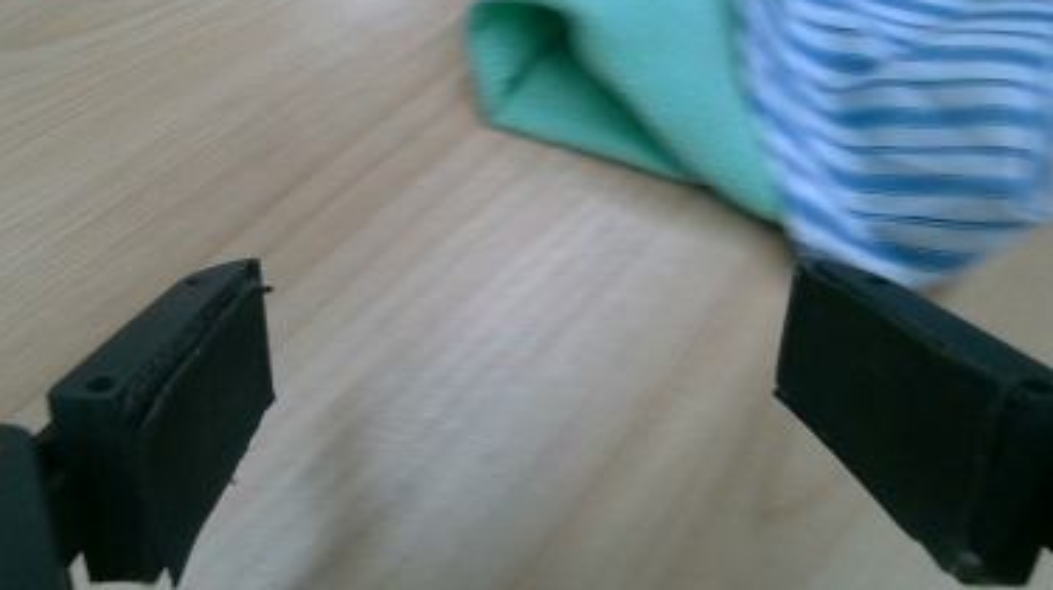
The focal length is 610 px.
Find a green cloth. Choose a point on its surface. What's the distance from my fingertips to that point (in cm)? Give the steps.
Where the fingertips would meet: at (510, 293), depth ≈ 11.4 cm
Green cloth: at (599, 35), depth ≈ 15.1 cm
Forward = object depth − fingertip depth = 15.1 − 11.4 = 3.7 cm
Right of the fingertips ≈ 2.6 cm
Down from the fingertips ≈ -6.2 cm
Total distance = √(forward² + right² + down²) = √(3.7² + 2.6² + (-6.2)²) = 7.7 cm
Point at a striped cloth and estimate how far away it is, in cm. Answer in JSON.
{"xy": [897, 12], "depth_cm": 17.7}
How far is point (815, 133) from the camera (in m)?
0.160
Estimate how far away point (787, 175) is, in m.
0.152
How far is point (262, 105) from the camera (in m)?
0.173
